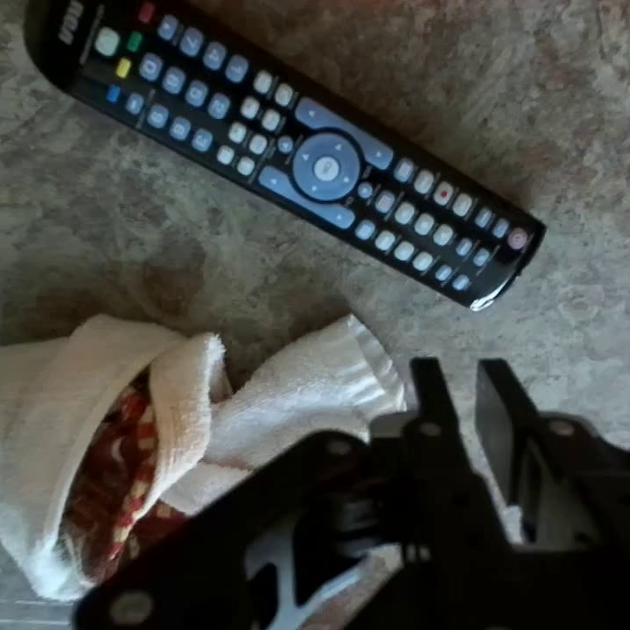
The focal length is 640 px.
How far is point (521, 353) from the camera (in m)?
0.329
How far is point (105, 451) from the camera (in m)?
0.275
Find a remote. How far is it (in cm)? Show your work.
Position in the image: (139, 55)
Edge pixels: (249, 190), (308, 79)
Apparent size = sqrt((308 - 249)^2 + (190 - 79)^2) = 126 px
True size ≈ 4.6 cm
Depth = focal length * true size / apparent size = 640 * 4.6 / 126 = 23.4 cm
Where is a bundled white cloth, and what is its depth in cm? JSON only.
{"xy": [42, 388], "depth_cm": 27.7}
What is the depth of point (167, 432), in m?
0.249
